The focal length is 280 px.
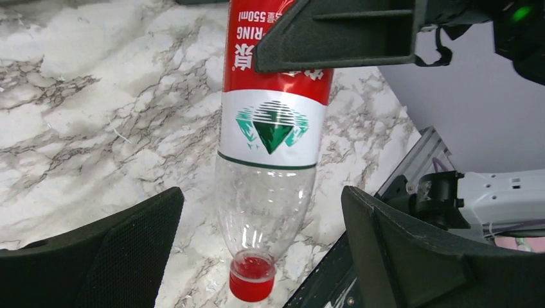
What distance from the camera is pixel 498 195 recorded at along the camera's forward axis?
1.201ft

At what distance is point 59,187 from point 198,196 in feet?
0.484

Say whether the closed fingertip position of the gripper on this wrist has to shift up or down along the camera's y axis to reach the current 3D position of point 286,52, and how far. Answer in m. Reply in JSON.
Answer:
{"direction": "up", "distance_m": 0.069}

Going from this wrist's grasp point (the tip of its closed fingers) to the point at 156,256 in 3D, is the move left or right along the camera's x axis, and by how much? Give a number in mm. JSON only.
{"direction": "left", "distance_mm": 42}

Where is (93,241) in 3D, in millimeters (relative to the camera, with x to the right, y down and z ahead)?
(-51, 24, 77)

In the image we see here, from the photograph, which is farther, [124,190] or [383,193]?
[383,193]

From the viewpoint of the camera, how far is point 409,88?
0.689 m

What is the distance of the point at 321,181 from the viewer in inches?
18.67

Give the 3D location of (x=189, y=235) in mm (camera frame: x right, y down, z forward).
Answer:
(-105, 96, 342)

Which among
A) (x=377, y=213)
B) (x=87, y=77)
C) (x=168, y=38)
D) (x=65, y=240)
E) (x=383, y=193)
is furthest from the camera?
(x=383, y=193)

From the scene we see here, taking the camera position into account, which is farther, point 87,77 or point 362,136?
point 362,136

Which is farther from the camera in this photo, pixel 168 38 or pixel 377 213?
pixel 168 38

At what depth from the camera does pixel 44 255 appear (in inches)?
2.41

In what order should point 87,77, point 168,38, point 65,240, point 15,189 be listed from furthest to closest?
point 168,38
point 87,77
point 15,189
point 65,240

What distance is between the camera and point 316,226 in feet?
1.452

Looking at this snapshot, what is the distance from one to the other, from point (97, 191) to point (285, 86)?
10.58 inches

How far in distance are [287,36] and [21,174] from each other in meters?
0.307

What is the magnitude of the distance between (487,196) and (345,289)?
24.4 centimetres

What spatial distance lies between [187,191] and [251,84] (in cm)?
24.7

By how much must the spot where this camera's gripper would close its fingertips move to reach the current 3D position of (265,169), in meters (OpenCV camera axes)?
(0.002, -0.012, 0.004)

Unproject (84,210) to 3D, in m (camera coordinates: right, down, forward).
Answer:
(-0.203, 0.056, 0.295)

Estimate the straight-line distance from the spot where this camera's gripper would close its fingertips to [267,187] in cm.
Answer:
0.8

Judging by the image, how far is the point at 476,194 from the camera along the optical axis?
0.383 m

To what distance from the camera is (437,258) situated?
0.065m

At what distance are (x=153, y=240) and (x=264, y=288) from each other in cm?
10.2

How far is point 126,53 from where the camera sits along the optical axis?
366 millimetres

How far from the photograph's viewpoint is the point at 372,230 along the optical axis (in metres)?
0.106
